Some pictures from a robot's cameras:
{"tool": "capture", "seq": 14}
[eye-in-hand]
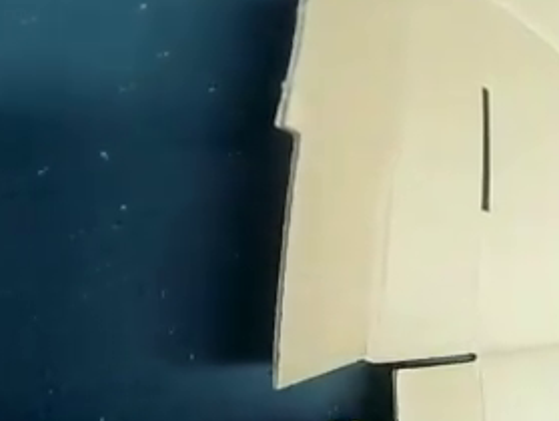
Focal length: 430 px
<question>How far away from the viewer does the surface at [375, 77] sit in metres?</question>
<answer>0.103 meters</answer>
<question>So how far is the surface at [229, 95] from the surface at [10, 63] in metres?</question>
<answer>0.052 meters</answer>
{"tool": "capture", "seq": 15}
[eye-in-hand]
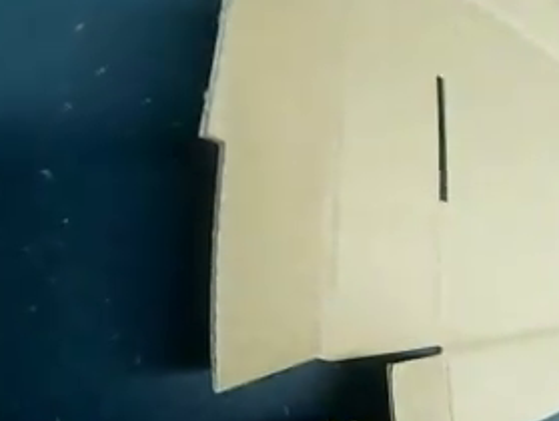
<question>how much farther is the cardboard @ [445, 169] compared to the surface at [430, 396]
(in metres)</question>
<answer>0.021 meters</answer>
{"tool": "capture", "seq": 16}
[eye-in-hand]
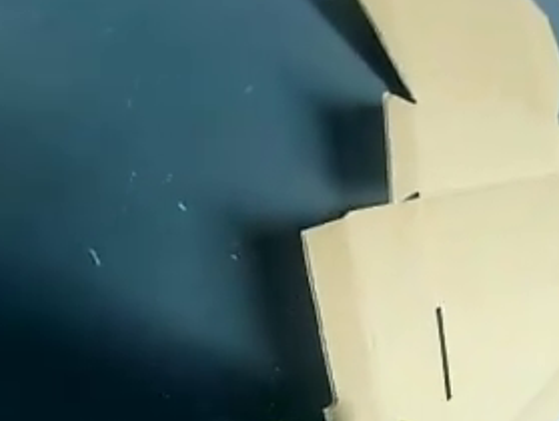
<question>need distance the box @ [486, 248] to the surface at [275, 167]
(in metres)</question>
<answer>0.123 meters</answer>
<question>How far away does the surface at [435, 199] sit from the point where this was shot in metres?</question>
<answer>0.171 meters</answer>
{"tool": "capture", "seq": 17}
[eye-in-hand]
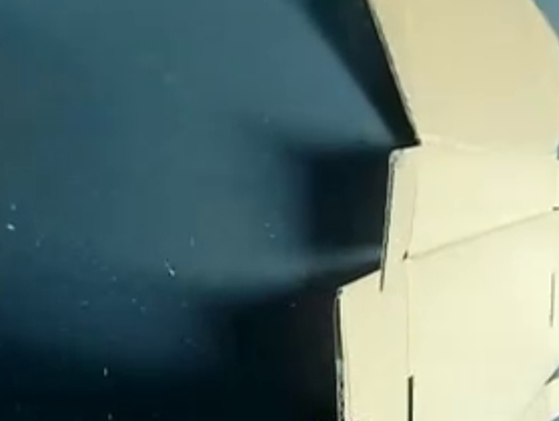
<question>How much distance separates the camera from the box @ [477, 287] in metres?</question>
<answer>0.172 meters</answer>
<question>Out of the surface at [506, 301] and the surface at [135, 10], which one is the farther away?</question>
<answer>the surface at [506, 301]</answer>
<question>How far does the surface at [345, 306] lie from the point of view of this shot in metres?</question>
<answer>0.119 meters</answer>
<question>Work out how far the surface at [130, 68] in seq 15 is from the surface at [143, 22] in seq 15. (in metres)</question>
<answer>0.013 meters</answer>
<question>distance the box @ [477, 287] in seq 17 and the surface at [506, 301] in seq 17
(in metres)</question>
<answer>0.037 meters</answer>
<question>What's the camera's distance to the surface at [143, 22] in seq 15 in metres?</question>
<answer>0.095 meters</answer>
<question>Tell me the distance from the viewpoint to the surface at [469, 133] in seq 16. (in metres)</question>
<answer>0.193 meters</answer>
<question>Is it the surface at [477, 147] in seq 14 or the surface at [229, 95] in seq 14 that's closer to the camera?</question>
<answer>the surface at [229, 95] in seq 14</answer>
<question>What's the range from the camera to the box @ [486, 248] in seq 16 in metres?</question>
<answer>0.190 meters</answer>
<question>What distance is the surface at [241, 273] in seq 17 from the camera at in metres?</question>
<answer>0.104 meters</answer>
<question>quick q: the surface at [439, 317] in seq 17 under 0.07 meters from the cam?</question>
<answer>nope</answer>
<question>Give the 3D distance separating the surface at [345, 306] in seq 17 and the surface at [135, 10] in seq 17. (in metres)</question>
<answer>0.098 meters</answer>
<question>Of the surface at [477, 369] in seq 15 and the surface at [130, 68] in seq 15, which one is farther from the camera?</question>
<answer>the surface at [477, 369] in seq 15</answer>
